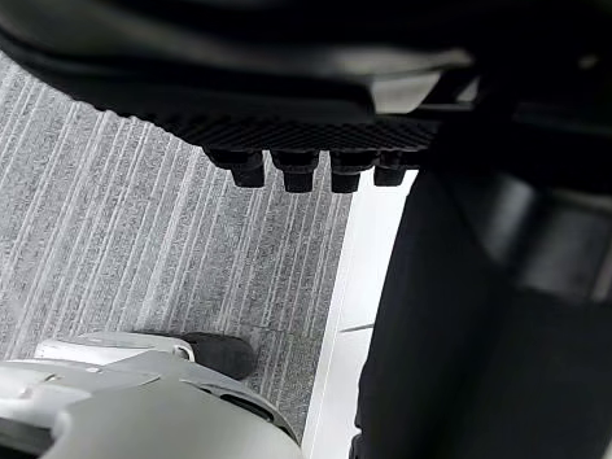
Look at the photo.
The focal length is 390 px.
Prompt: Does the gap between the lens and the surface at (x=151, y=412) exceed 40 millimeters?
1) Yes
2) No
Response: 1)

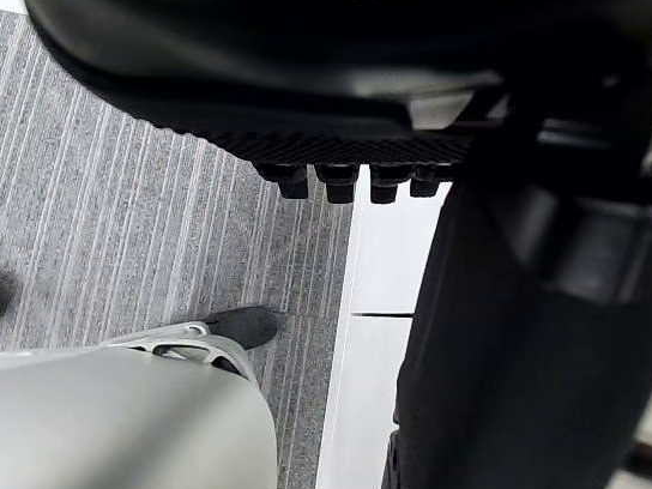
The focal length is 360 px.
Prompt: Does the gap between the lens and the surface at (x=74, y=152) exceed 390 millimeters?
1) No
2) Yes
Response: 2)

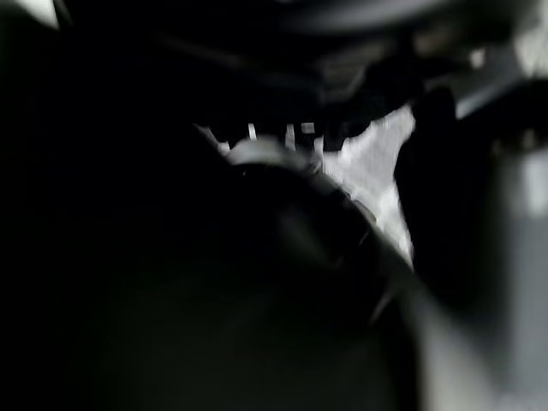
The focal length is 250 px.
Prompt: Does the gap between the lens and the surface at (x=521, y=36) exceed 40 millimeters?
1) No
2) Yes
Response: 2)

